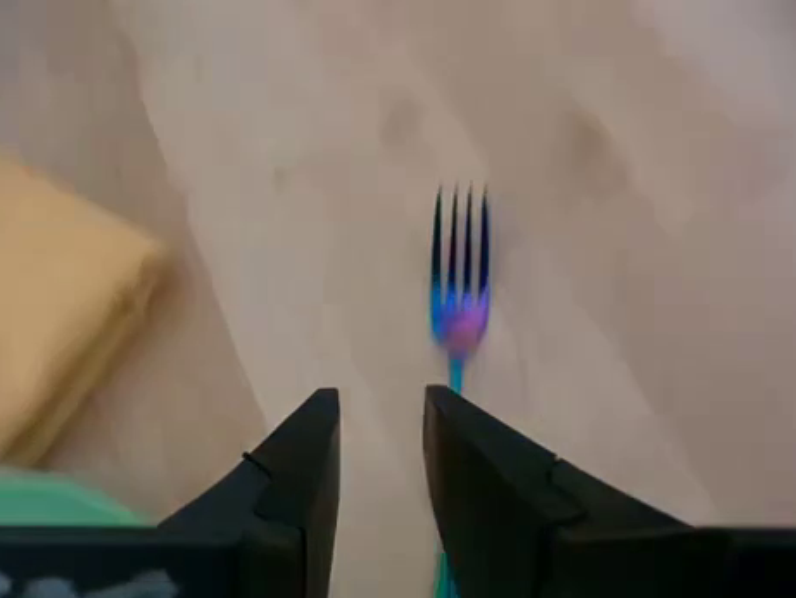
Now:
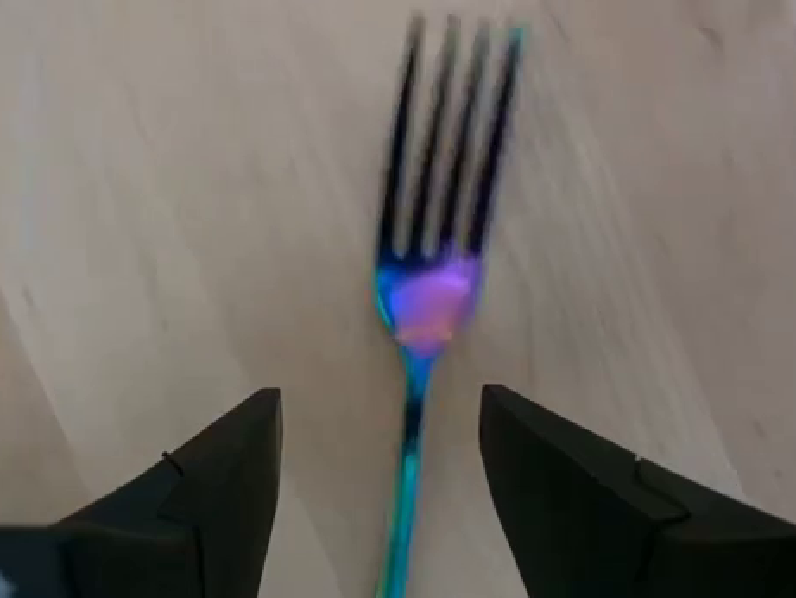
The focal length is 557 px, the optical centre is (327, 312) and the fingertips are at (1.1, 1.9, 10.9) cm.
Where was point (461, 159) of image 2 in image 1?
[468, 248]
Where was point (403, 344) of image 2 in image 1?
[446, 349]
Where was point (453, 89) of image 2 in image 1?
[459, 216]
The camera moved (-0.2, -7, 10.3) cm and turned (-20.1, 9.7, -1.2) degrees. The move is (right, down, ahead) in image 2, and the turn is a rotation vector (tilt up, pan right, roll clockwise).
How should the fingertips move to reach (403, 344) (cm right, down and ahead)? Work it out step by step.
Same point in image 1: (446, 349)
Lens distortion: small
With the camera's turn undone = (446, 349) rotated by (20.1, -9.7, 1.2) degrees = (353, 152)
Shift in y = 152 - 344 = -192 px
Pixels from centre = 152 - 312 = -160 px
Depth = (focal length * move down - pixels from centre * move ahead) / shift = (557 * (-7) - (-160) * 10.3) / (-192) = (-3899 - (-1648)) / (-192) = -2251 / (-192) = 11.7 cm
Right of the camera = (x - centre x) * depth / focal length = (403 - 327) * 11.7 / 557 = 1.6 cm
Down from the camera = (y - centre y) * depth / focal length = (344 - 312) * 11.7 / 557 = 0.7 cm
Offset = (right, down, depth) - fingertips = (1.6, 0.7, 11.7) - (1.1, 1.9, 10.9) = (0.5, -1.2, 0.8) cm
If I closed now, would that point be between the fingertips? maybe
